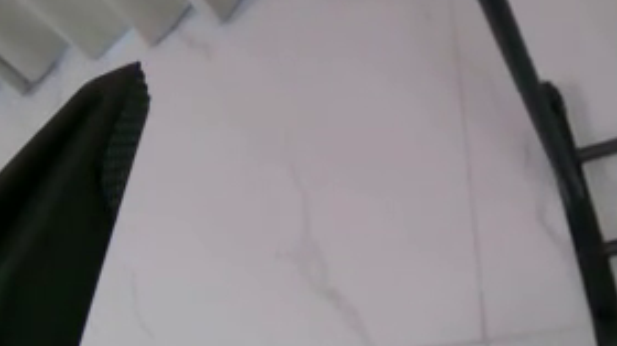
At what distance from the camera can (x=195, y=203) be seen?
124.8 centimetres

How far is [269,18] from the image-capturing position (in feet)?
4.64

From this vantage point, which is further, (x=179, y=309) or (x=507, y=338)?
(x=179, y=309)

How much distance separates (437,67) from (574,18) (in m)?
0.23

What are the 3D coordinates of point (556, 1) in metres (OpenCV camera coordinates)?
(0.403, -0.278, 1.117)

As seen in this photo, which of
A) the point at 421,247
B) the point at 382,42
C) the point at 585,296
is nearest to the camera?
the point at 585,296

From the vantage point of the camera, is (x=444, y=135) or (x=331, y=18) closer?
(x=444, y=135)

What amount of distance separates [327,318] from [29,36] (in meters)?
0.96

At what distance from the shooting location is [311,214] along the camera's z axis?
1123mm

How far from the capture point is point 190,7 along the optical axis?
1534 mm

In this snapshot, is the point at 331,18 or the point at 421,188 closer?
the point at 421,188

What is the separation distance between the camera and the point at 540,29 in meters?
1.10

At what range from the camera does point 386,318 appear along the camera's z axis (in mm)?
979

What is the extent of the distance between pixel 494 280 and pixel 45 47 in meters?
1.13

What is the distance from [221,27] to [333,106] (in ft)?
1.26

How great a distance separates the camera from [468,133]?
1.07 metres

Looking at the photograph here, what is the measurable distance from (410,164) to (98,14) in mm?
800

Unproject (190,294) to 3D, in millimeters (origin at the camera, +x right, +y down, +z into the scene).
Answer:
(-179, 186, 1157)

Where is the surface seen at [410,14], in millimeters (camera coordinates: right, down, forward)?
(184, -283, 1251)

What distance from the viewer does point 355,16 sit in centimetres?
130.9

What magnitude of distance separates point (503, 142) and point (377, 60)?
296 millimetres

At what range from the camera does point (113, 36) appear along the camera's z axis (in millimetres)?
1564

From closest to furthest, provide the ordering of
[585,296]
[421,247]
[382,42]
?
1. [585,296]
2. [421,247]
3. [382,42]
